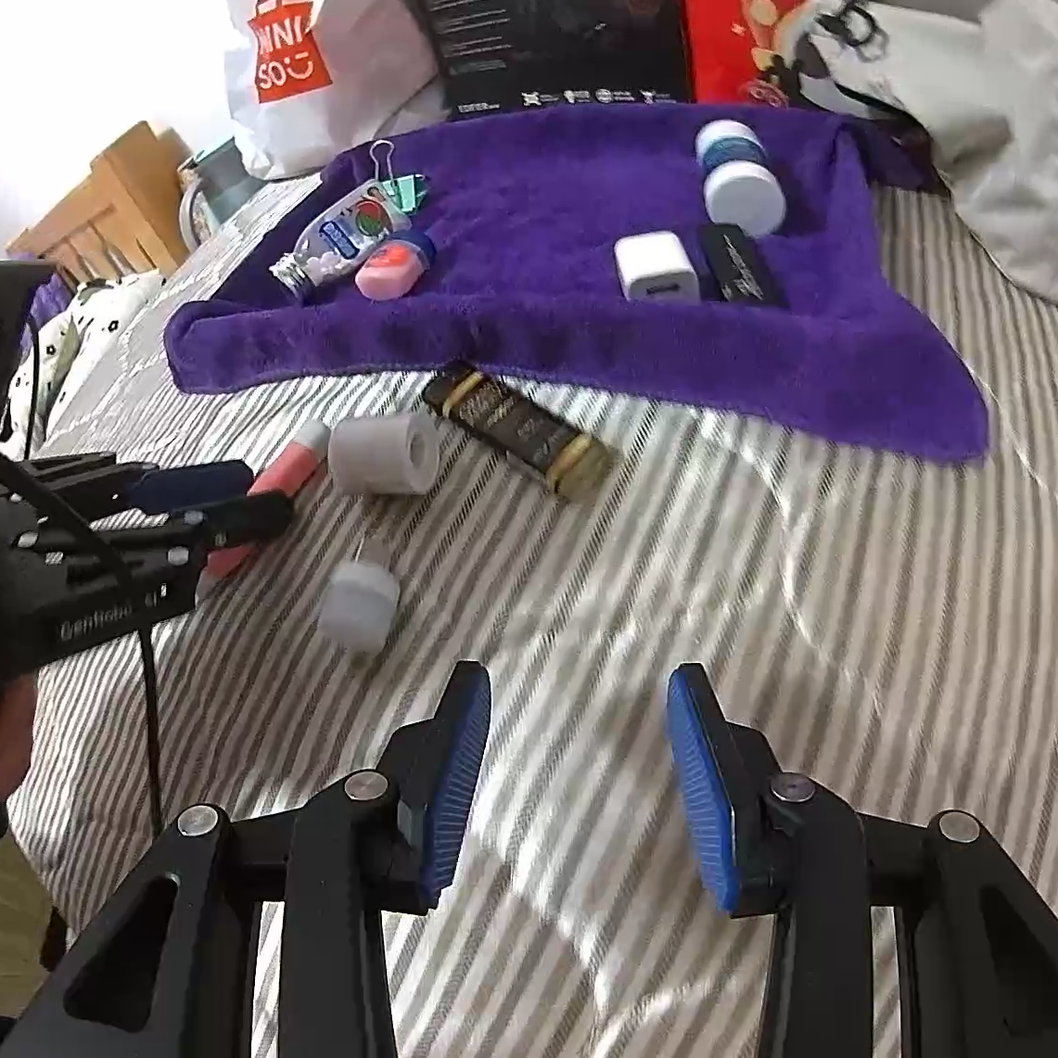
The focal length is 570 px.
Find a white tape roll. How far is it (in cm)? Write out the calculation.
Position in the image: (384, 456)
Edges: (383, 416), (383, 493)
Apparent size = 493 - 416 = 77 px
True size ~ 2.7 cm
Depth = focal length * true size / apparent size = 570 * 2.7 / 77 = 20.0 cm
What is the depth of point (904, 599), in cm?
14.9
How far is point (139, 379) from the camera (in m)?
0.31
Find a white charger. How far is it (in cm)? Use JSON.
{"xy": [652, 263], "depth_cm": 19.6}
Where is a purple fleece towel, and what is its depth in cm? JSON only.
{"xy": [529, 205], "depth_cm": 28.3}
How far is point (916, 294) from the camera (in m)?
0.21
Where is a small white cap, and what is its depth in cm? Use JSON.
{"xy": [359, 603], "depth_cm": 16.1}
